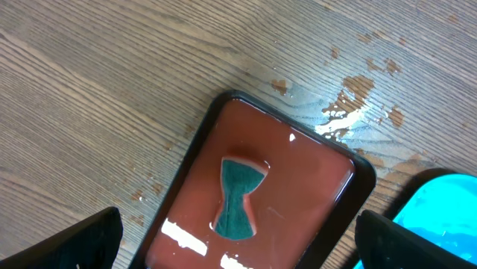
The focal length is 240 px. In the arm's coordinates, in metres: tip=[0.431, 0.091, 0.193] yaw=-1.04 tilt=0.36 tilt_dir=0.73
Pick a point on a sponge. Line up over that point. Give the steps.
Sponge: pixel (244, 172)
Going straight down, the gripper lands at: (250, 147)
Gap right in the image ≈ -0.006 m
Gap up in the image ≈ -0.023 m
Image right, in the arm's axes = (cos(yaw), sin(yaw)) = (cos(-1.04), sin(-1.04)) = (0.506, -0.862)
Image up, in the arm's axes = (-sin(yaw), cos(yaw)) = (0.862, 0.506)
Move = gap right · image right + gap up · image up = -0.006 · (0.506, -0.862) + (-0.023) · (0.862, 0.506) = (-0.023, -0.006) m
New position = tip + move = (0.431, 0.091) + (-0.023, -0.006) = (0.408, 0.085) m
Length of the move = √((-0.023)² + (-0.006)²) = 0.024 m
Already lined up (within 0.02 m)? 0.024 ≥ 0.02, so no
